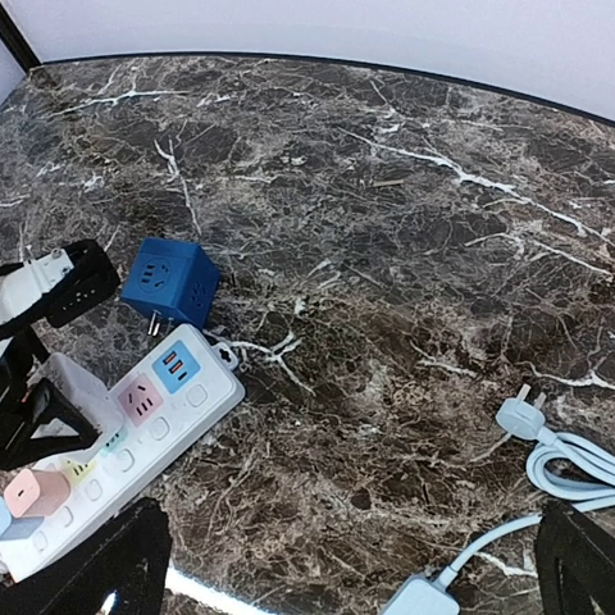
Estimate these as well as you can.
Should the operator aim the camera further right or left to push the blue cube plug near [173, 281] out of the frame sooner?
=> right
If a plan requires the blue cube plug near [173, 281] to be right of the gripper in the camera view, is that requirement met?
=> no
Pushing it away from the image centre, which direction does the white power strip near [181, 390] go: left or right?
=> left
